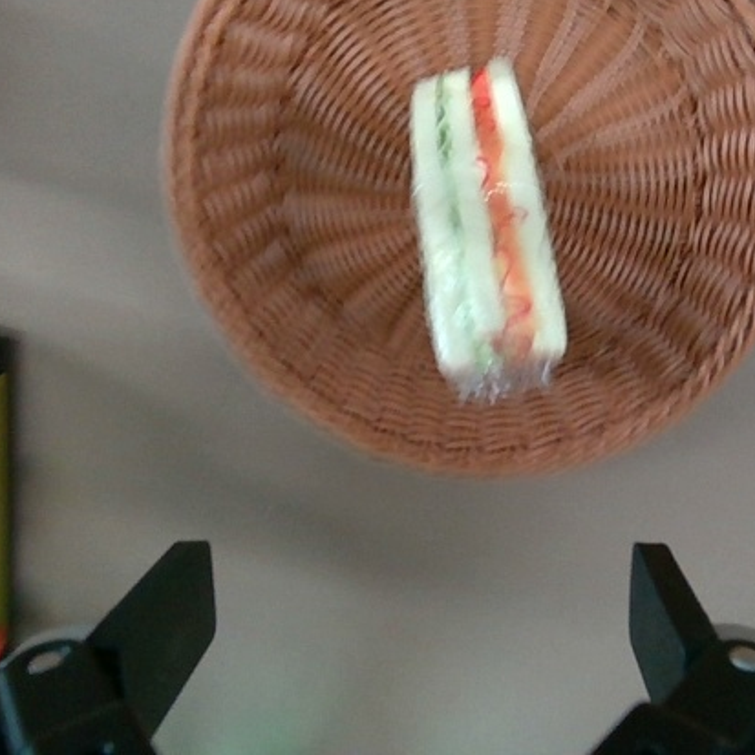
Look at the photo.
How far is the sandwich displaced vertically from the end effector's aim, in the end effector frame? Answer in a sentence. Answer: The vertical component of the sandwich's offset from the gripper axis, in the wrist image, is 2.8 in up.
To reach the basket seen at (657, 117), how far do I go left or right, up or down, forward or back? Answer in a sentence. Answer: Expressed in the hand's own frame, the displacement to the basket is 3.9 in to the right, 4.8 in up and 8.0 in forward.
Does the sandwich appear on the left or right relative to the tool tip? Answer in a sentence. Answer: Aligning the TCP with the sandwich requires a shift to the right.
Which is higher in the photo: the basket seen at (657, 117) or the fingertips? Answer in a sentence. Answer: The basket seen at (657, 117) is higher in the photo.
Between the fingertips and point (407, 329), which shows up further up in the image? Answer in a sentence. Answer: Point (407, 329) is further up in the image.
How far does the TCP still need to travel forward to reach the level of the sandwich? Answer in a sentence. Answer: Counting only the direction the gripper points, the sandwich is ahead of the jaw tips by 5.4 in.
